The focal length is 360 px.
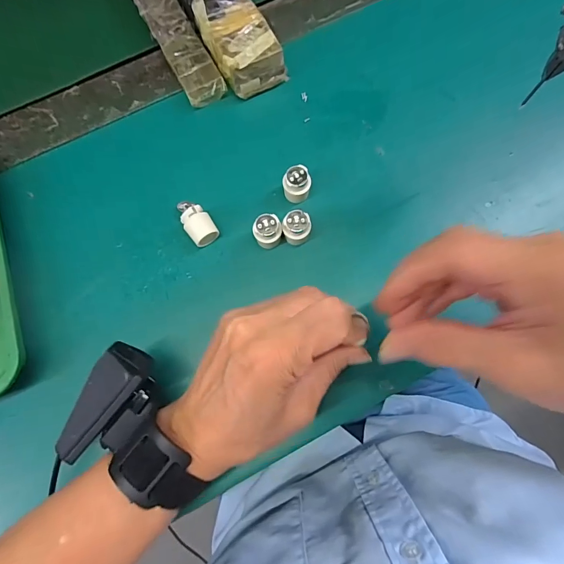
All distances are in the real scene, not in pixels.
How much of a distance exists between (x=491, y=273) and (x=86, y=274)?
27.3 centimetres

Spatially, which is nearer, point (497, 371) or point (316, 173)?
point (497, 371)

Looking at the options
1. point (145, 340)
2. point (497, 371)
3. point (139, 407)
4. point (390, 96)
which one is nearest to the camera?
point (497, 371)

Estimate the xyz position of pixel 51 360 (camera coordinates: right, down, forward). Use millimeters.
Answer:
(-170, 58, 271)

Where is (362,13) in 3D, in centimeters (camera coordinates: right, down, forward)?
(7.5, -24.8, 33.5)

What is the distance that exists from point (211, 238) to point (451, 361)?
7.33 inches

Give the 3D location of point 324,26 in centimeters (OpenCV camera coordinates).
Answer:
(3.9, -23.5, 33.4)

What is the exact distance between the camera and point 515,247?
142 mm

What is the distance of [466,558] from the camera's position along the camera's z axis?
0.626ft

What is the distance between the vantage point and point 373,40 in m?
0.325

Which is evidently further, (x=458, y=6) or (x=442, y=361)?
(x=458, y=6)

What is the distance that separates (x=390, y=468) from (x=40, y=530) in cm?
22.9

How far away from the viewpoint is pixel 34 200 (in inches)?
11.71

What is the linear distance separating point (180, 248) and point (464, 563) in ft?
0.862

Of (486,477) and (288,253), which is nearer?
(486,477)

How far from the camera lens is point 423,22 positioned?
12.78 inches

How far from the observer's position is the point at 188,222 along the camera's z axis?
0.903ft

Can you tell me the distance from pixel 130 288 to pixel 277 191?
0.457 feet

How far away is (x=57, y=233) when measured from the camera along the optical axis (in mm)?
292

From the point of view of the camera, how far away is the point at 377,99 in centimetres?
31.3

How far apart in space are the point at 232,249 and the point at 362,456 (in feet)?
0.690

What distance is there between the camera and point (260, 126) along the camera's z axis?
12.24 inches

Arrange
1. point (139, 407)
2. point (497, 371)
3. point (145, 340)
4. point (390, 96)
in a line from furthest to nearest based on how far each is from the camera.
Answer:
point (390, 96) → point (145, 340) → point (139, 407) → point (497, 371)
